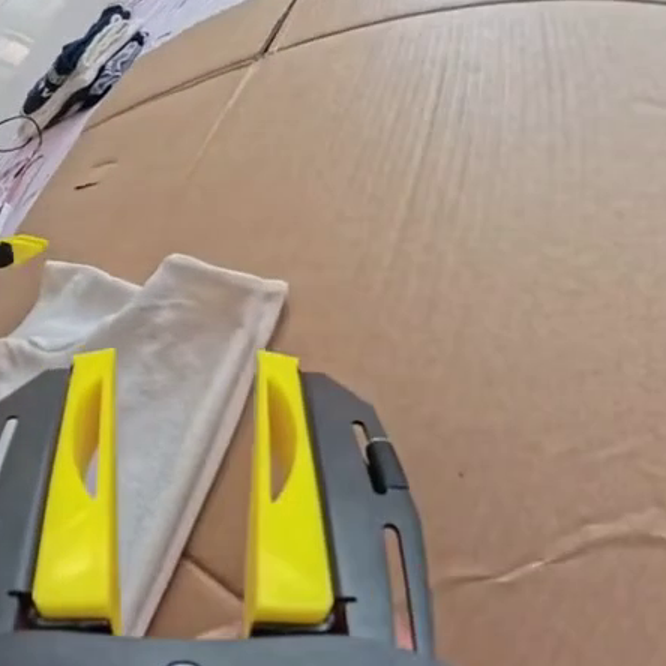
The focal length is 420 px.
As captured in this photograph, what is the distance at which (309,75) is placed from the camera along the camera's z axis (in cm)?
62.9

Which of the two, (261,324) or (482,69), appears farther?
(482,69)

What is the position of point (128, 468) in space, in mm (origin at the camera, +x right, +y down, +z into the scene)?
(-202, 140, 373)

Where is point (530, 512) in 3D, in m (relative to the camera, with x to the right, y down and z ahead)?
(0.139, 0.112, 0.261)

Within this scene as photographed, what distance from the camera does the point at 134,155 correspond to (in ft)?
2.636

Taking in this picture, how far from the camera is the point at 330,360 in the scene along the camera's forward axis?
0.375 metres

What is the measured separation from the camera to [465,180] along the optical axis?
409 mm

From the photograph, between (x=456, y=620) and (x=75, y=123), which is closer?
(x=456, y=620)

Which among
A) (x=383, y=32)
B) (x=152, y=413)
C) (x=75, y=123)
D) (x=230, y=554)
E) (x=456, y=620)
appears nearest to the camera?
(x=456, y=620)

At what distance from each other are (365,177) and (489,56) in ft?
0.817

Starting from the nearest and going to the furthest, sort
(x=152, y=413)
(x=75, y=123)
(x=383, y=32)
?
(x=152, y=413)
(x=383, y=32)
(x=75, y=123)

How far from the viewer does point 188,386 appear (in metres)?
0.386

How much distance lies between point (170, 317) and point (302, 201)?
0.689ft

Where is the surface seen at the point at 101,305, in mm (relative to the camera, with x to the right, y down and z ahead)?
(-327, -45, 533)

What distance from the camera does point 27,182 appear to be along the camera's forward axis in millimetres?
1231

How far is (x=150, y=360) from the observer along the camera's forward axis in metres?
0.413

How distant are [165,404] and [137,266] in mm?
298

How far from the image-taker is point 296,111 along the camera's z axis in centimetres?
59.5

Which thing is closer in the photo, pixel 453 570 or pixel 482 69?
pixel 453 570

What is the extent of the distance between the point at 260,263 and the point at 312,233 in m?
0.069

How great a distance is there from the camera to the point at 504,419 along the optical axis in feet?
0.979

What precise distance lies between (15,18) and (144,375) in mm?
2531

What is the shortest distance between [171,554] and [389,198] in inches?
16.01
